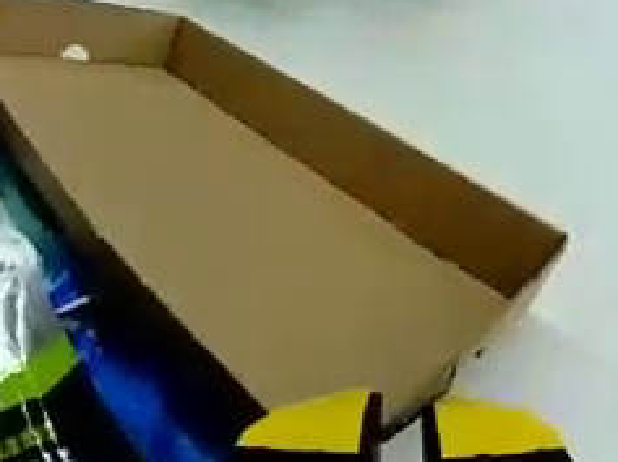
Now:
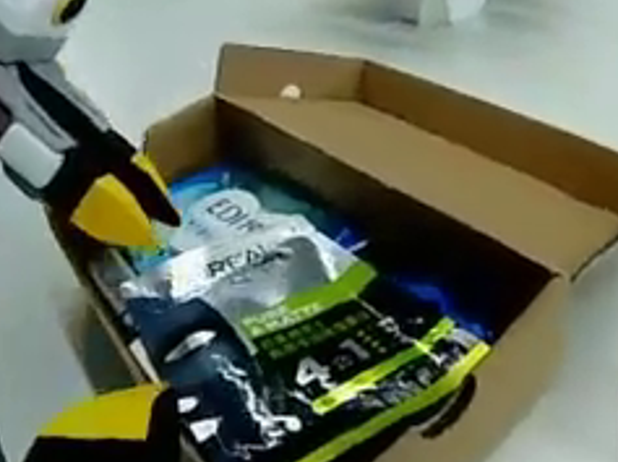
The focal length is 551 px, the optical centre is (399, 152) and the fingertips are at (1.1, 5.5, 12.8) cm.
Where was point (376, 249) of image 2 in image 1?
[98, 310]
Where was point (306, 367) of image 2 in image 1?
out of view
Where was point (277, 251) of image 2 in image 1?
out of view
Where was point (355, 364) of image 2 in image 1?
out of view
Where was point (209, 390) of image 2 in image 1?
out of view
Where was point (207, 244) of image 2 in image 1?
out of view
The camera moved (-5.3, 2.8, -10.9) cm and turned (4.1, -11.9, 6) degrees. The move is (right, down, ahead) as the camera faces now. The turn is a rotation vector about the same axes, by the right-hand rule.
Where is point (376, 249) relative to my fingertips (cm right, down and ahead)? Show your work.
Match in image 1: (98, 310)
Lens distortion: too large to triangulate
Depth by eye ≈ 29.4 cm
Right of the camera = (x - centre x) · depth / focal length = (376 - 399) · 29.4 / 551 = -1.2 cm
Down from the camera = (y - centre y) · depth / focal length = (249 - 152) · 29.4 / 551 = 5.2 cm
From the fingertips = (right, down, depth) - fingertips = (-1.2, 5.2, 29.4) - (1.1, 5.5, 12.8) = (-2.3, -0.3, 16.6) cm
Would the fingertips close on that exact spot? no
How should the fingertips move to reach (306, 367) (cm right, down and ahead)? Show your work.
Match in image 1: out of view, so can't triangulate
Depth by eye ≈ 21.2 cm
Right of the camera ≈ -3.8 cm
Down from the camera ≈ 8.8 cm
From the fingertips = (right, down, depth) - fingertips = (-3.8, 8.8, 21.2) - (1.1, 5.5, 12.8) = (-4.9, 3.3, 8.4) cm
Would the fingertips close on that exact spot? no
